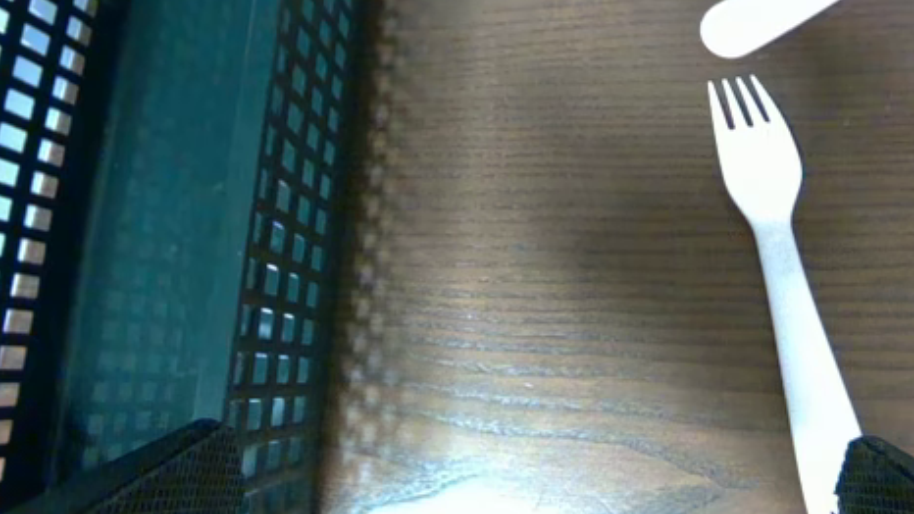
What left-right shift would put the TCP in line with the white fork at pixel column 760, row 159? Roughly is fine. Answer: Right: 8 cm.
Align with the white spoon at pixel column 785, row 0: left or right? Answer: Right.
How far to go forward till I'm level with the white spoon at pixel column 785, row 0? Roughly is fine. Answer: 18 cm.
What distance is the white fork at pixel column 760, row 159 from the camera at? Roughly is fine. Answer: 21 cm.
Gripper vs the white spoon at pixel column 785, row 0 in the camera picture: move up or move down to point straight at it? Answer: Up.
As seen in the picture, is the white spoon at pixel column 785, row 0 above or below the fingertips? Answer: Above.
